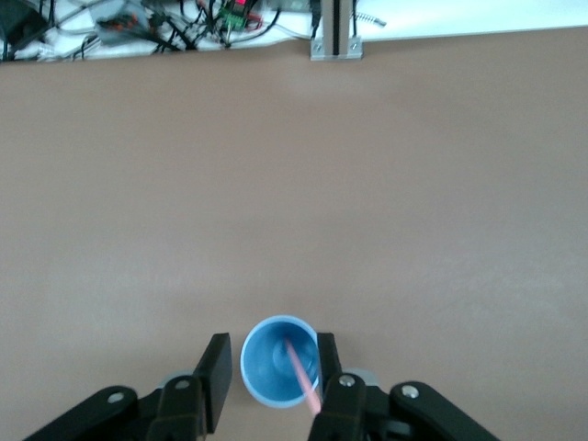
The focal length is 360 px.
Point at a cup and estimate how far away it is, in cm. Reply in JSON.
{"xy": [265, 367], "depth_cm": 38.3}
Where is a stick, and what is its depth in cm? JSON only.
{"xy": [299, 371], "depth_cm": 36.9}
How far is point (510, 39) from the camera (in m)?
0.534
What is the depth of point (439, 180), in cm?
47.8
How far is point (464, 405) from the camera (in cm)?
39.4
